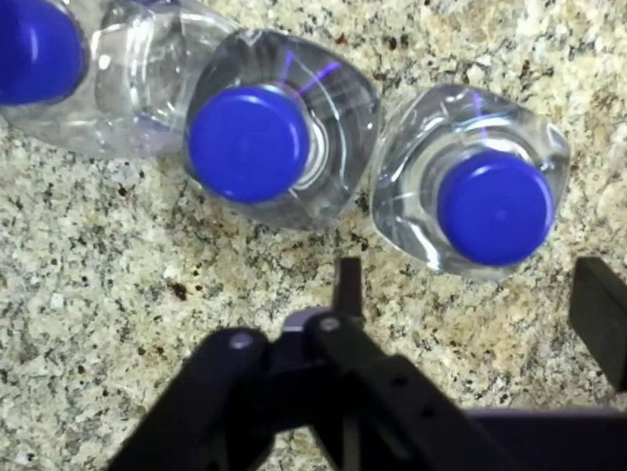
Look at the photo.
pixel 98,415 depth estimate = 378 millimetres
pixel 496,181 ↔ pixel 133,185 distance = 252 millimetres
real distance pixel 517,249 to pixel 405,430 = 76 millimetres
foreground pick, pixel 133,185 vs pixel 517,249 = pixel 517,249
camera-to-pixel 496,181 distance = 138 millimetres
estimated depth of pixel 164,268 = 349 millimetres
